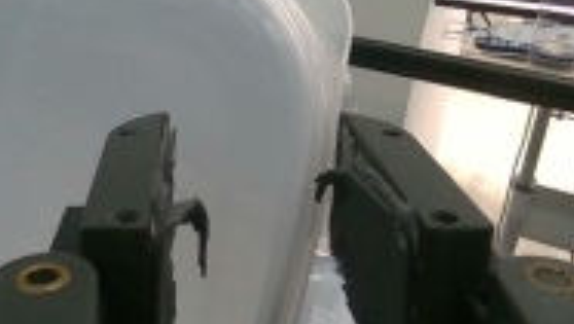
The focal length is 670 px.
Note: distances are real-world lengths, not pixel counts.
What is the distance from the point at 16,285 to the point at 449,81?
0.979 m

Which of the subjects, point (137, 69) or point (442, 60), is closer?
point (137, 69)

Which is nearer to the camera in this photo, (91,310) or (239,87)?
(91,310)

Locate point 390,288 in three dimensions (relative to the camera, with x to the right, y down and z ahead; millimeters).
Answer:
(12, 15, 82)

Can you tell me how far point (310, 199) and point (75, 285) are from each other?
0.151 ft

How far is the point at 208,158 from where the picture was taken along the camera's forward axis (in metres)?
0.106

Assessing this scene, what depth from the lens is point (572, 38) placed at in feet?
3.847

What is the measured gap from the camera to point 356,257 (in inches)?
3.58

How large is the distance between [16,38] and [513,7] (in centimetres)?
149.0

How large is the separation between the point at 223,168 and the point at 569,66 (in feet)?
3.913

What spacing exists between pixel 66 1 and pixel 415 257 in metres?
0.079

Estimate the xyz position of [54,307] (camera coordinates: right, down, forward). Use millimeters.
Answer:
(-21, 13, 60)

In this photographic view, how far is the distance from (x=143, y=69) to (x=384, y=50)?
0.917 meters

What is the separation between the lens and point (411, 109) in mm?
1611

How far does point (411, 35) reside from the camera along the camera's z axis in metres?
1.564

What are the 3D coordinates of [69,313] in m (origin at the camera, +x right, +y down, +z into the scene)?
(-0.020, 0.014, 0.059)

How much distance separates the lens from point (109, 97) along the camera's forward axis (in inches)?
4.60

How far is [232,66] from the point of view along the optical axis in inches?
3.97

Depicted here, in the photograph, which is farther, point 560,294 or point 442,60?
point 442,60

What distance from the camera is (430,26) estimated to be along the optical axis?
5.079 feet

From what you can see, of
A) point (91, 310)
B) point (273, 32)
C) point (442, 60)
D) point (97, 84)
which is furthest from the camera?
point (442, 60)

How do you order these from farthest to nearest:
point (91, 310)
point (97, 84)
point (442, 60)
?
1. point (442, 60)
2. point (97, 84)
3. point (91, 310)

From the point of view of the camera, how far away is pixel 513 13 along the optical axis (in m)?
1.491
